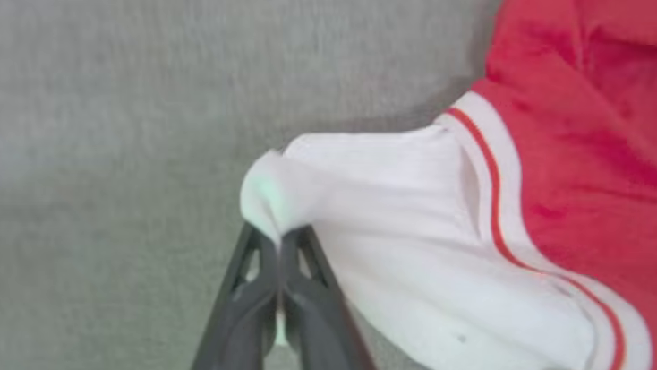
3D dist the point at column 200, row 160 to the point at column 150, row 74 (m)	0.042
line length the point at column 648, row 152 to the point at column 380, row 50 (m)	0.106
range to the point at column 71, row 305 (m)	0.167
